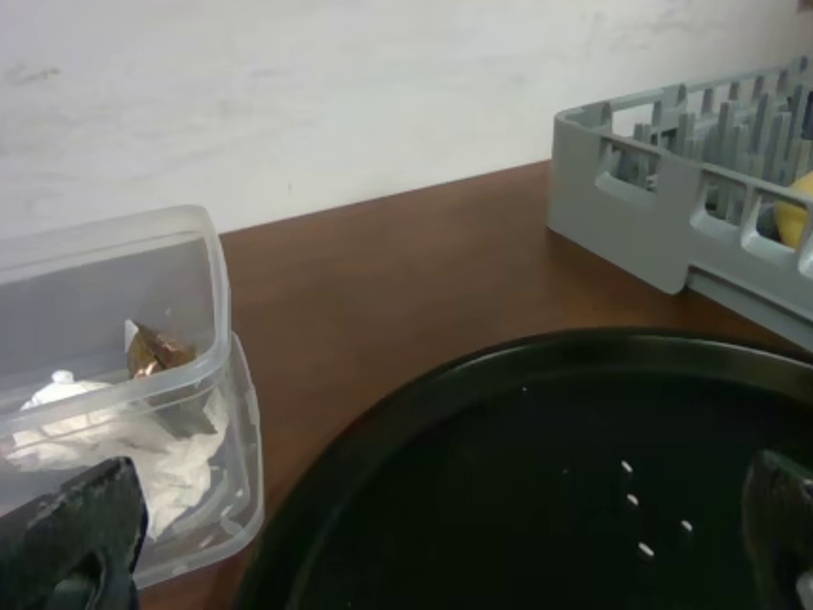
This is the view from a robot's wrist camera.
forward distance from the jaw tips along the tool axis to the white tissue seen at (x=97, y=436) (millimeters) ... 113
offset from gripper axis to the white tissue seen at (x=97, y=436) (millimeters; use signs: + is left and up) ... +134, -89
